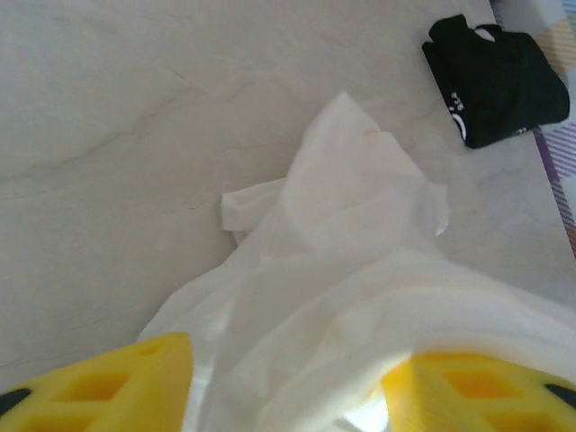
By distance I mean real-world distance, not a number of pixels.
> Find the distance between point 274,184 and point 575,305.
Looks like 50.3 centimeters.
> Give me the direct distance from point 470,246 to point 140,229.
Roughly 37.6 centimeters in a straight line.
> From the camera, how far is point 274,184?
Roughly 31.2 centimeters from the viewpoint.
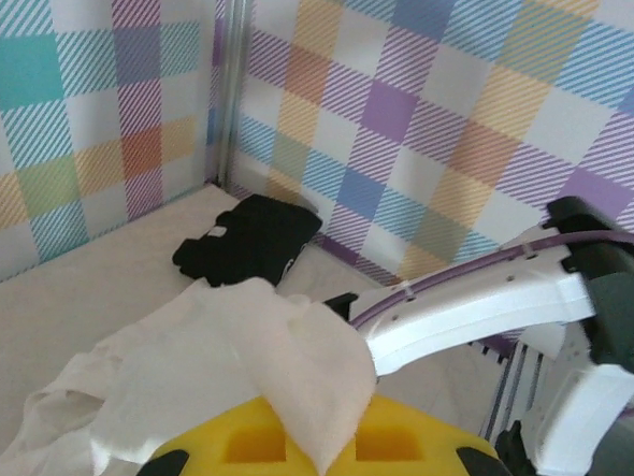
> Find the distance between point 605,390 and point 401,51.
Looks like 55.6 centimeters.
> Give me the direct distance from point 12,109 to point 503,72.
Roughly 68.0 centimeters in a straight line.
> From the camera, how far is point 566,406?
Roughly 38.0 centimeters from the viewpoint.
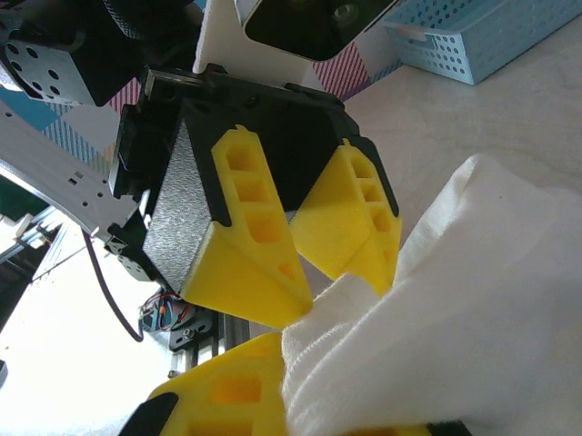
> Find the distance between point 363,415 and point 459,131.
Looks like 45.4 centimeters.
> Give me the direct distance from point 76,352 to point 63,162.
Roughly 34.0 centimeters in a straight line.
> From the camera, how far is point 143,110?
Roughly 13.1 centimeters from the viewpoint.
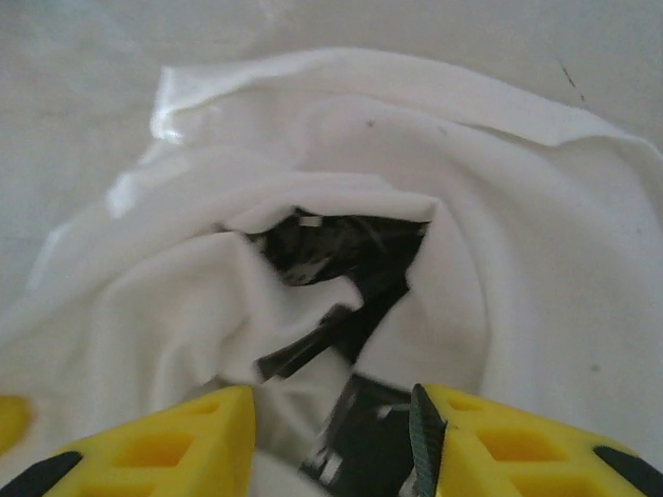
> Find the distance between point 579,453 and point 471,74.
Looks like 16.8 centimeters.
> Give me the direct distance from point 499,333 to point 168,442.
Roughly 12.8 centimeters in a straight line.
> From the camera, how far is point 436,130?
Roughly 18.6 centimeters from the viewpoint.
